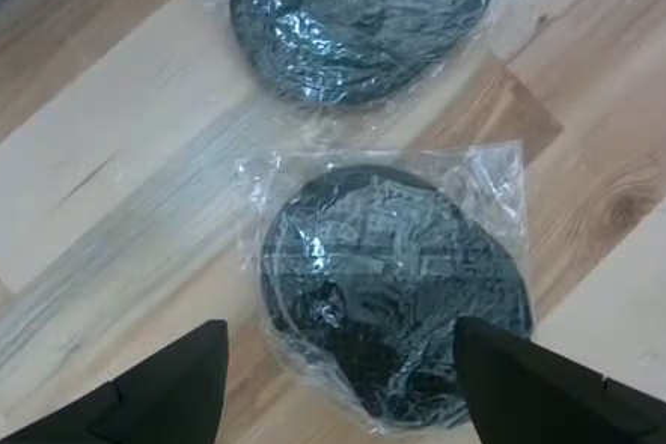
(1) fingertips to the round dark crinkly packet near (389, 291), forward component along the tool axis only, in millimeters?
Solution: 57 millimetres
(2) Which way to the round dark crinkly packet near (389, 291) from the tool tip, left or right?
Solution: Right
